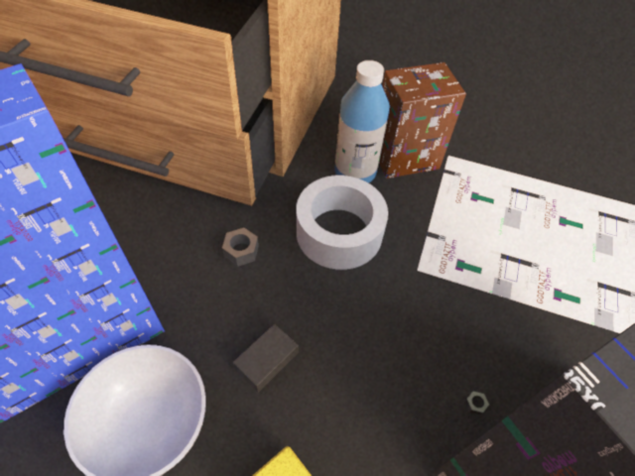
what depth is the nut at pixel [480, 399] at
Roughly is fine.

The nut at pixel [480, 399] is at a depth of 50 centimetres.

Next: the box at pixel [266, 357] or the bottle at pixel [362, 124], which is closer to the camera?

From the camera's viewpoint, the closer of the box at pixel [266, 357] and the bottle at pixel [362, 124] is the box.

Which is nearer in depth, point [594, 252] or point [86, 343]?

Of point [594, 252] and point [86, 343], nearest the camera position is point [86, 343].

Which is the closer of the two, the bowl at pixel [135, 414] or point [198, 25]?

Looking at the bowl at pixel [135, 414] and point [198, 25], what sits nearer the lens is the bowl at pixel [135, 414].

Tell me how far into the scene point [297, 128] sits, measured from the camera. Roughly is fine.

The z-distance from the camera to point [297, 128] is 68 centimetres.

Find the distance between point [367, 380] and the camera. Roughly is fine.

The camera is separated from point [367, 380] by 52 centimetres.

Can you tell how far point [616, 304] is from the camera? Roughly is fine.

The picture puts point [616, 304] at a depth of 58 centimetres.

